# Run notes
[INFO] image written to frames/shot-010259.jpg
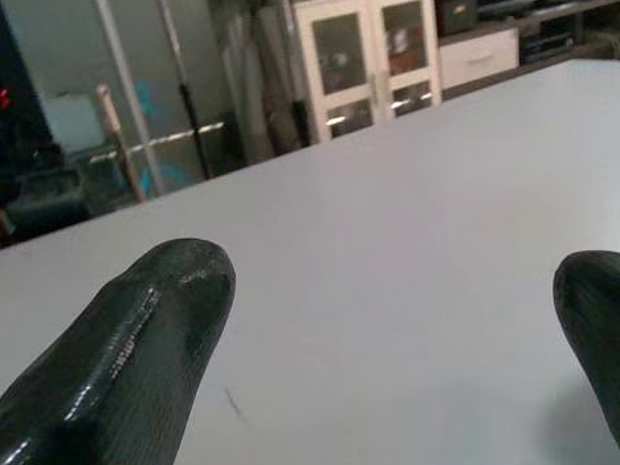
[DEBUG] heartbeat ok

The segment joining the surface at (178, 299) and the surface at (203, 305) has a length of 1 cm.
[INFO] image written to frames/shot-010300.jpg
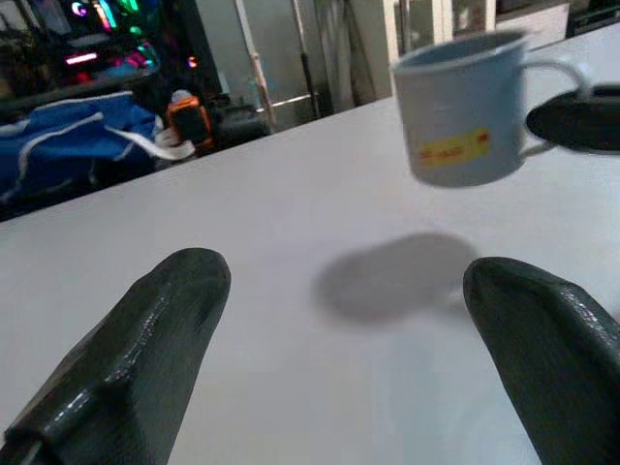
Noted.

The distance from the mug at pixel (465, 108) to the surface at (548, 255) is 12 cm.
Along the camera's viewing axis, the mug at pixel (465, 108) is 23 cm out.
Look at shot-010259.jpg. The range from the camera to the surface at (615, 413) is 8 cm.
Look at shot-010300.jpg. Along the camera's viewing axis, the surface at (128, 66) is 103 cm out.
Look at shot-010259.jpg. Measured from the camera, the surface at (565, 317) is 10 cm away.
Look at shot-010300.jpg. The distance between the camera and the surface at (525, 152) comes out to 26 cm.
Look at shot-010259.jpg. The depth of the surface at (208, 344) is 10 cm.
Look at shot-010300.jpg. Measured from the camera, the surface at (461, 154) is 25 cm away.
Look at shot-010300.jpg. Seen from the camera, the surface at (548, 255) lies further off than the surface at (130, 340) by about 21 cm.
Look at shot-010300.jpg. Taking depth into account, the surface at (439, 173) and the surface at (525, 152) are 6 cm apart.
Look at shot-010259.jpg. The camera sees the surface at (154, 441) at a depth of 7 cm.
